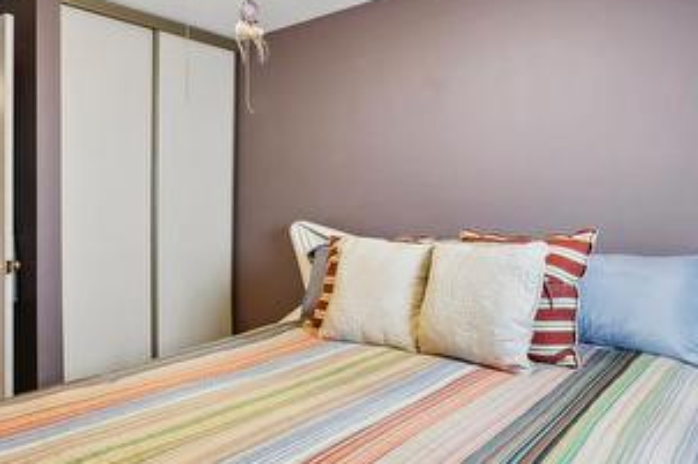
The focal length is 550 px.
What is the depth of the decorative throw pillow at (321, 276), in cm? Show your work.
Endpoints: (332, 236), (317, 327)
Physical size ≈ 38.3 cm
Size in the image = √((332 − 317)² + (327 − 236)²) = 92 px
Depth = focal length × physical size ÷ size in the image = 550 × 38.3 ÷ 92 = 229.0 cm
